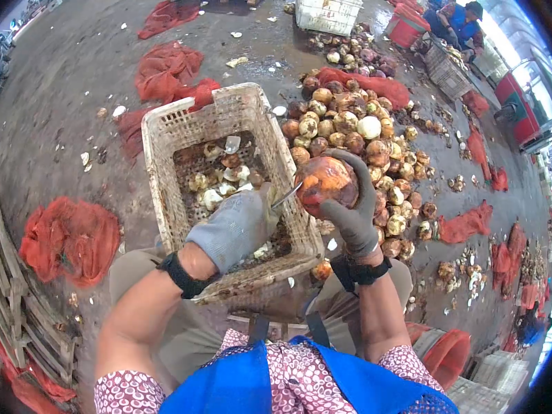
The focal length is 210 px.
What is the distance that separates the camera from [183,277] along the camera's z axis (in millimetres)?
226

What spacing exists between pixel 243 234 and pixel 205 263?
5.9 cm

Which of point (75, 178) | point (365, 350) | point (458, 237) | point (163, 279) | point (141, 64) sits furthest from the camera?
point (458, 237)

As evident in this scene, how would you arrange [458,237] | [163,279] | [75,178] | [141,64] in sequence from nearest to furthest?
1. [163,279]
2. [75,178]
3. [141,64]
4. [458,237]

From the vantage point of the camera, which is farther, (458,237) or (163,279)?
(458,237)

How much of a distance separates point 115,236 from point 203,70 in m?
0.857

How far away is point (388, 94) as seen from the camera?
871 millimetres

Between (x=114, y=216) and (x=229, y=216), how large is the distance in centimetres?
69.1

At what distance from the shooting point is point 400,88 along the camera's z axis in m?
0.890

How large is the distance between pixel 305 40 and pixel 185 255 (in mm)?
1264

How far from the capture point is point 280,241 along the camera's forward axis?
2.366ft

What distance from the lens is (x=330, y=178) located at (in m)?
0.264

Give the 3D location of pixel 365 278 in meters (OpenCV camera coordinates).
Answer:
(0.150, 0.118, 0.314)

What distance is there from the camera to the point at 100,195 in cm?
66.7

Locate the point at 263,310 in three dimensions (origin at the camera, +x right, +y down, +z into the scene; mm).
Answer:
(-40, 372, 696)

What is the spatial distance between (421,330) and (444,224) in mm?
560

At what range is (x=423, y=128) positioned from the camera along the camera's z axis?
0.972 m

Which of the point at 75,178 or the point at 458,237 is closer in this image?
the point at 75,178

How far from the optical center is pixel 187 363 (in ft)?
0.828

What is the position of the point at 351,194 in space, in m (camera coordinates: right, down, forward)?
(0.101, -0.016, 0.270)

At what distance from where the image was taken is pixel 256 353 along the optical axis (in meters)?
0.236

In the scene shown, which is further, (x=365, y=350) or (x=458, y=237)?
(x=458, y=237)

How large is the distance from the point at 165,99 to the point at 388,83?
1091 mm
